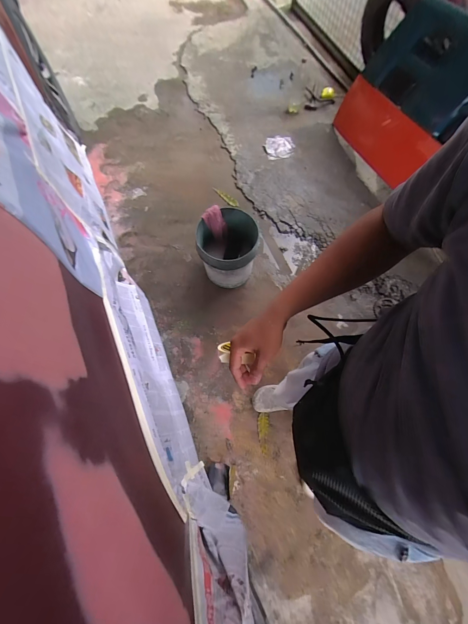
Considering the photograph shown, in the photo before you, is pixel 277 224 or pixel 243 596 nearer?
pixel 243 596

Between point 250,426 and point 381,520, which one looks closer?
point 381,520

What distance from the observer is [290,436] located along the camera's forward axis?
1.298m

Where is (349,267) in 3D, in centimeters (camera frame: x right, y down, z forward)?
(17.7, -6.9, 42.5)

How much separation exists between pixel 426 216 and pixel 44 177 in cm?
90.7

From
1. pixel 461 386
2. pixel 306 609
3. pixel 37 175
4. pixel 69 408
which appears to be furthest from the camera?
pixel 306 609

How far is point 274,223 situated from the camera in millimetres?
1752

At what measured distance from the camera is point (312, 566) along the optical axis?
3.757 feet

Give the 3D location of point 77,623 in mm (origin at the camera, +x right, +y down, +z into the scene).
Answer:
(-157, 313, 278)

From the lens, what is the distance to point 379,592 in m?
1.133

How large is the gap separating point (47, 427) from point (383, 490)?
41.4 cm

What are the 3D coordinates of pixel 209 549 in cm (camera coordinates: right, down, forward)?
(-6.0, 57.8, 67.1)

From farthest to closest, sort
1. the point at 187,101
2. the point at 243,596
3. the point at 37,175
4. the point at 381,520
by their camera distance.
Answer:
the point at 187,101 > the point at 37,175 > the point at 243,596 > the point at 381,520

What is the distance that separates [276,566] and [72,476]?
3.957 ft

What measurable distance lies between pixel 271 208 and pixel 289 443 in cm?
138.5

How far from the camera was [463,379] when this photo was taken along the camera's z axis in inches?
8.89

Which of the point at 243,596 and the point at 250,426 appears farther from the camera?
the point at 250,426

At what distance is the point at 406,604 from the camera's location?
3.655 feet

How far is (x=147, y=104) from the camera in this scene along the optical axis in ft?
7.090

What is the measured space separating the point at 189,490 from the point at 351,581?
90.2 cm

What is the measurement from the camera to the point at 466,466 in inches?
9.11

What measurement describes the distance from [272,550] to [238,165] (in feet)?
7.150

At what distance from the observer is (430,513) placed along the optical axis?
269 millimetres
